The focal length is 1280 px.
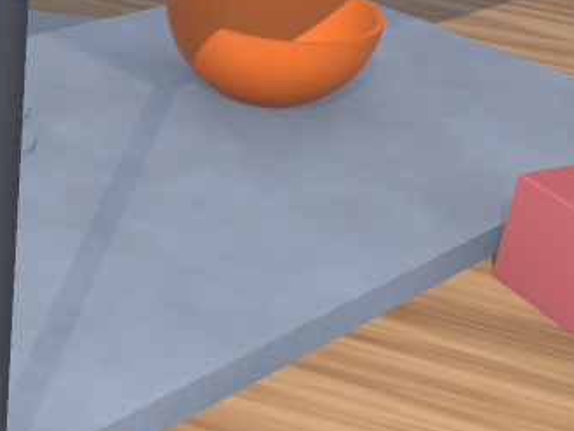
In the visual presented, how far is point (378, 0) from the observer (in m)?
0.753

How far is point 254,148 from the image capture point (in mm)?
511

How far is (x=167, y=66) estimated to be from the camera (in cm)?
57.6

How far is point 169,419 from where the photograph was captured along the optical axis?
360 mm

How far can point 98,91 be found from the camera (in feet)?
1.772

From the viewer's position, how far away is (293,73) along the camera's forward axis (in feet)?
1.701

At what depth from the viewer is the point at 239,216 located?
45.7cm

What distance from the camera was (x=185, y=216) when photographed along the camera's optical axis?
45.0 centimetres

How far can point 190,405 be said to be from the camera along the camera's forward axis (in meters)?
0.366

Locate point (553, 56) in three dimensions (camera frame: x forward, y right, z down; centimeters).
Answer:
(70.6, 14.3, -8.6)
